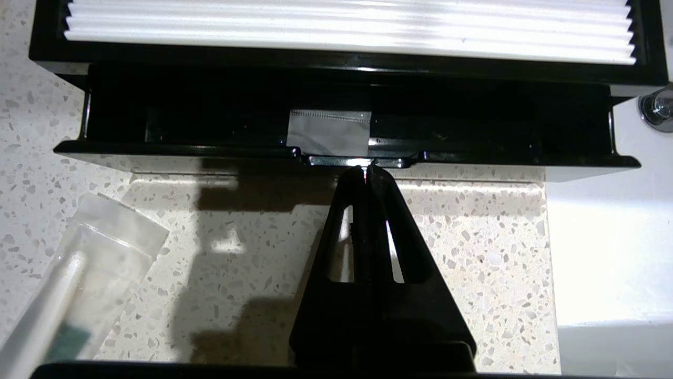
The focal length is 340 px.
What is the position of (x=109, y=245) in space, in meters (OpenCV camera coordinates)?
(-0.107, 0.025, 0.159)

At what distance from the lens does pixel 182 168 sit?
0.151 metres

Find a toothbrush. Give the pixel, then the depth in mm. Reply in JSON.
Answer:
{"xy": [68, 294], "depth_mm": 156}

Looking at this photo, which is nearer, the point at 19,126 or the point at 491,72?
the point at 491,72

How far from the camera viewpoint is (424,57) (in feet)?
0.381

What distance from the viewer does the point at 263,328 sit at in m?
0.165

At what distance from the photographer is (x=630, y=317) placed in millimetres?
300

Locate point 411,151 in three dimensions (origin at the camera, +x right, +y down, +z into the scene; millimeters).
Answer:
(36, -19, 166)

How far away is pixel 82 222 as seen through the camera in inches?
6.22

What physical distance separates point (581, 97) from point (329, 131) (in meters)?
0.105

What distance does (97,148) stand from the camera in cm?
11.9

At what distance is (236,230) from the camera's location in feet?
0.559

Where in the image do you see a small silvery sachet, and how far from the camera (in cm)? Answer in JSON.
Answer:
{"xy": [328, 130], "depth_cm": 16.3}

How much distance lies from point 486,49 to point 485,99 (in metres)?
0.027

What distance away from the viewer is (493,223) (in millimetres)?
179

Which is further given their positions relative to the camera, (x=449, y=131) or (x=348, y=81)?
(x=449, y=131)

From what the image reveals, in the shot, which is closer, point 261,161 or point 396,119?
point 261,161

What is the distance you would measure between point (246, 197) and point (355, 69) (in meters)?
0.090

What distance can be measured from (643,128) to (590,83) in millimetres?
304
